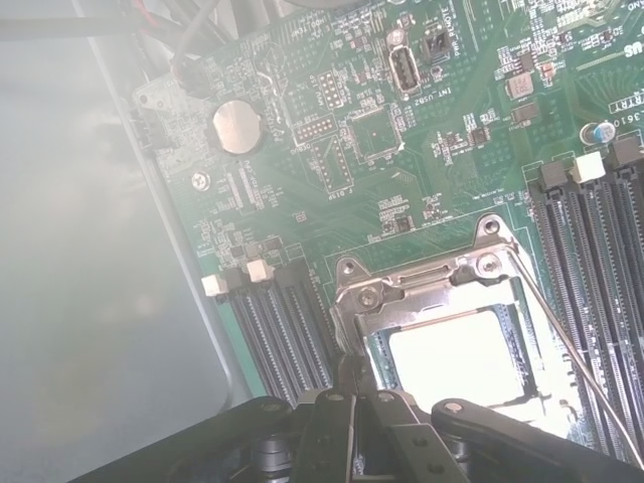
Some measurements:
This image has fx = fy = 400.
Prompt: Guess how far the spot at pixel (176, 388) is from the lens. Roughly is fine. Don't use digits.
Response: One hundred forty-five millimetres

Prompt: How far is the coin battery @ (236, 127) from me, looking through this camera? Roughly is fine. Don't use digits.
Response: One hundred fifty-two millimetres

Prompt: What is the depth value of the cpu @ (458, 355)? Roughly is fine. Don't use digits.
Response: One hundred fifty-three millimetres

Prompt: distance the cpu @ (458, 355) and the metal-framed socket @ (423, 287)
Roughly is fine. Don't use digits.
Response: Thirty millimetres

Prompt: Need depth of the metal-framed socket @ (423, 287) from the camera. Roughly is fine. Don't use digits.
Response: One hundred fifty-one millimetres

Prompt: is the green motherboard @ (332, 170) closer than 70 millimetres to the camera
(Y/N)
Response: N

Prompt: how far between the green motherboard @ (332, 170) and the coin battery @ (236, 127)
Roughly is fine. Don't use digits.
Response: Forty millimetres

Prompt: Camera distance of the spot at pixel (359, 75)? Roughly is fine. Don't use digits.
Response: One hundred forty-four millimetres

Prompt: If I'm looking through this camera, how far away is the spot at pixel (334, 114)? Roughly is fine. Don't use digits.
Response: One hundred forty-nine millimetres

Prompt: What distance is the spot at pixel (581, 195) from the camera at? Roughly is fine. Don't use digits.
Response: One hundred thirty-three millimetres

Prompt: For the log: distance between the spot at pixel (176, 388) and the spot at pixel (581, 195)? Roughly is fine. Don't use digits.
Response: One hundred fifty-eight millimetres

